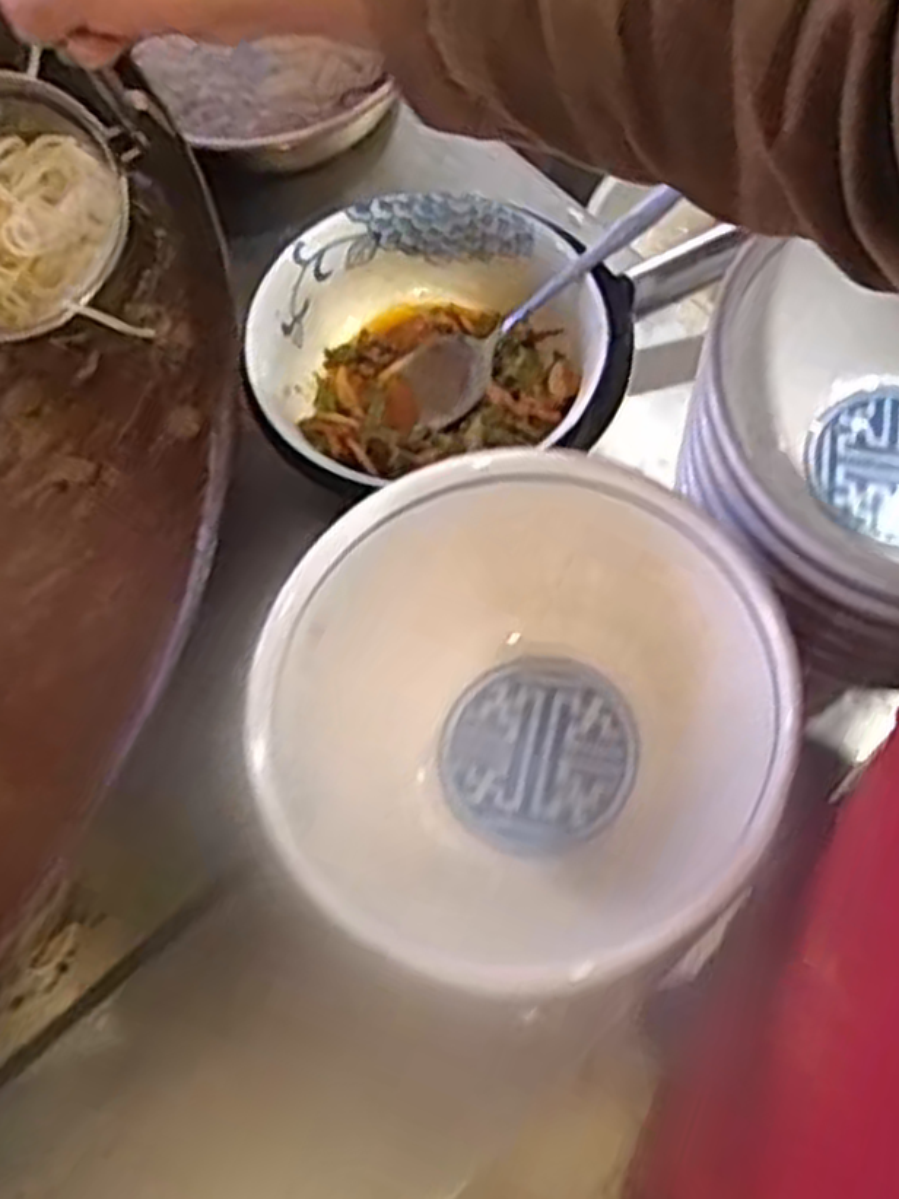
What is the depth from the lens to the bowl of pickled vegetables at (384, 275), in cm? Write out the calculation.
Edges: (242, 340), (634, 340)
Physical span across the view: about 22.7 cm
Span in pixels = 634 - 242 = 392 px
Focal length: about 1110 px
Distance = focal length * physical span / span in pixels = 1110 * 22.7 / 392 = 64.3 cm
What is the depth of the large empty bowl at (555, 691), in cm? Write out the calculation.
Edges: (245, 723), (798, 723)
Physical span across the view: about 22.1 cm
Span in pixels = 798 - 245 = 553 px
Distance = focal length * physical span / span in pixels = 1110 * 22.1 / 553 = 44.4 cm
